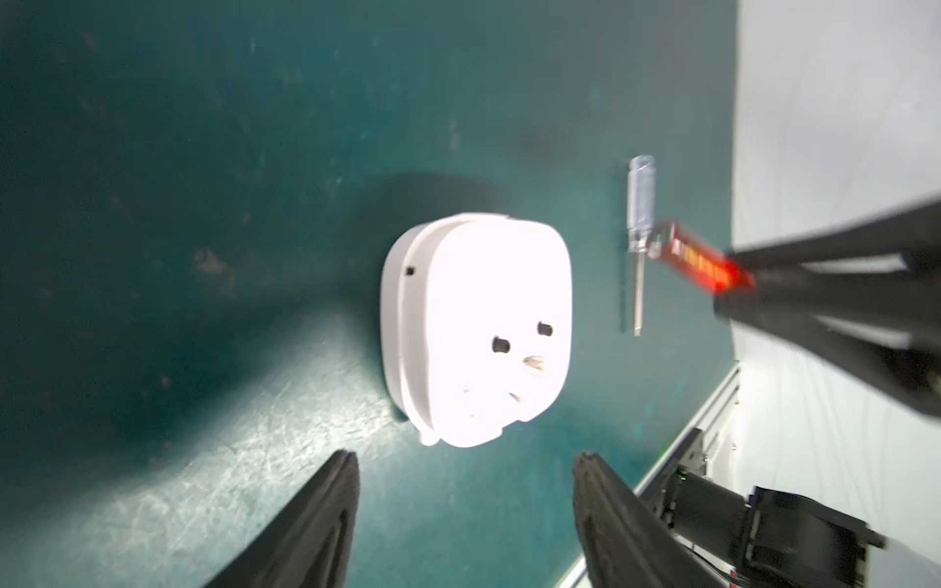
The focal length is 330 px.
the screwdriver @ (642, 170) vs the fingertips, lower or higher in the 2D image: higher
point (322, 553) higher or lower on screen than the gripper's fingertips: lower
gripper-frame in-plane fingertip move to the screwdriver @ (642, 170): right by 0.155 metres; up by 0.043 metres
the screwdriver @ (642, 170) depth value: 0.290 metres
